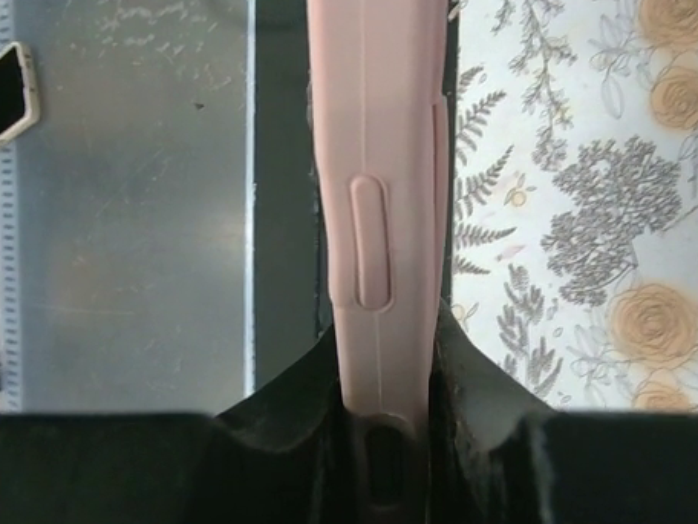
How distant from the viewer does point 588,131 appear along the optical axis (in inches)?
11.14

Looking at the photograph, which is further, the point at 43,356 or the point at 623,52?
the point at 43,356

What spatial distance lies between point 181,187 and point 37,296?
24.8cm

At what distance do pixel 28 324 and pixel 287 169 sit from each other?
1.271 feet

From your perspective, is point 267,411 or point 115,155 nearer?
point 267,411

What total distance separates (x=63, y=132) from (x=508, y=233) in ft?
1.455

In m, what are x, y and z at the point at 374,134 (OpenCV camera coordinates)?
(0.003, -0.013, 0.061)

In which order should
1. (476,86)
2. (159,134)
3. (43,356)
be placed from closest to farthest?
(476,86) → (159,134) → (43,356)

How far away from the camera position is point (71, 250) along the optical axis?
1.882 feet

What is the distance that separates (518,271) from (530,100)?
3.52 inches

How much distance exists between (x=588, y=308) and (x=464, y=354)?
21.4cm

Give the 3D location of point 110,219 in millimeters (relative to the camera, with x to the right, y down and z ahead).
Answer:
(-203, -37, 530)

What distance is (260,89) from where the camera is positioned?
40.9 centimetres

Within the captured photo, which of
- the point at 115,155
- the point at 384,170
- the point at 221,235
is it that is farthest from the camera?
the point at 115,155

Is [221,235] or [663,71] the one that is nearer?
[663,71]

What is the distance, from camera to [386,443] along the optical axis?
0.085 m

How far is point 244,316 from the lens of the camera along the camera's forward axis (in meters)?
0.439

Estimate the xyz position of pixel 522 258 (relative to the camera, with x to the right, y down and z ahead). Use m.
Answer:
(0.092, -0.002, 0.310)

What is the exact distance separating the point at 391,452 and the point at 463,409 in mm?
13

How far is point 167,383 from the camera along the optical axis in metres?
0.501

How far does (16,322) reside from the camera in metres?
0.650

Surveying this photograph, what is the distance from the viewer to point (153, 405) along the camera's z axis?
0.514 meters

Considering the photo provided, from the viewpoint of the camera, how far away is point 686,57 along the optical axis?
9.96 inches
